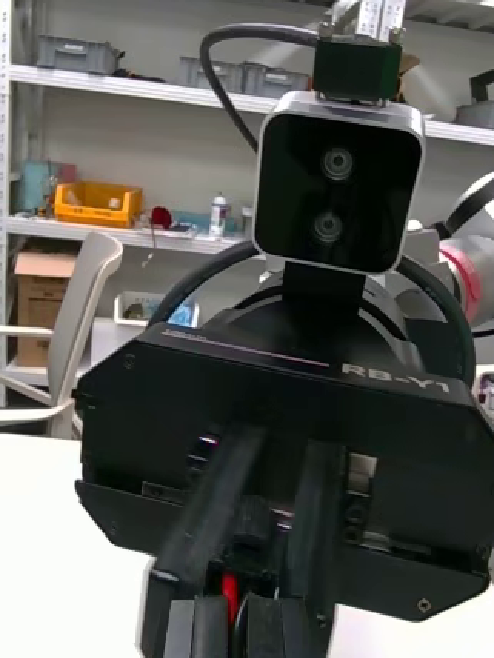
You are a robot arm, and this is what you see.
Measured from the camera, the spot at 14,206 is 255.1 cm away.
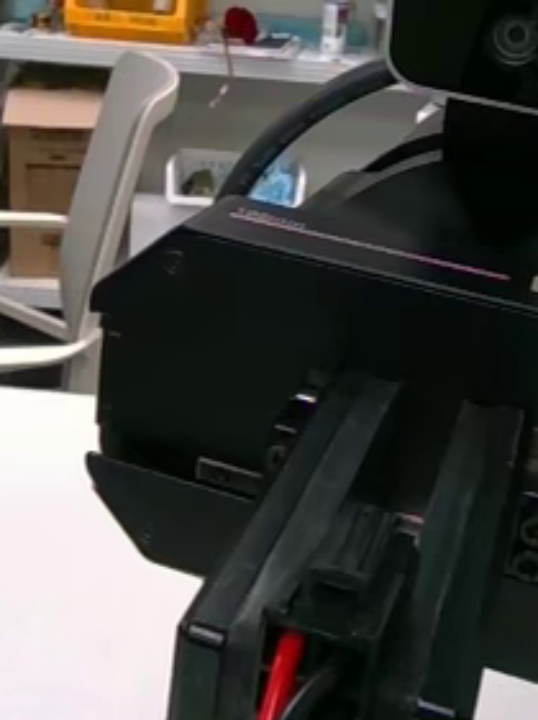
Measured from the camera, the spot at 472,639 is 10.9 cm away.
